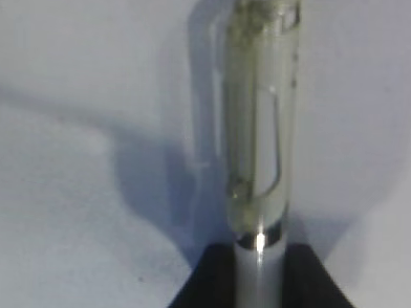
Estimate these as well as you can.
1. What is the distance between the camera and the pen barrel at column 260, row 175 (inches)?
approximately 4.1 inches
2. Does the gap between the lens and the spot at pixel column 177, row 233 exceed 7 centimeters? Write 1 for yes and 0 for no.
1
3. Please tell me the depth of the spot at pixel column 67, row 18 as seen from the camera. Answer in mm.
approximately 95 millimeters
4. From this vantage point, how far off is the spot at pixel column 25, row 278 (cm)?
approximately 11.8 centimeters
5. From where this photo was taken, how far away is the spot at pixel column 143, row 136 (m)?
approximately 0.104 meters
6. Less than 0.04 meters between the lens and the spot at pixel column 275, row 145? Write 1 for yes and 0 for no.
0
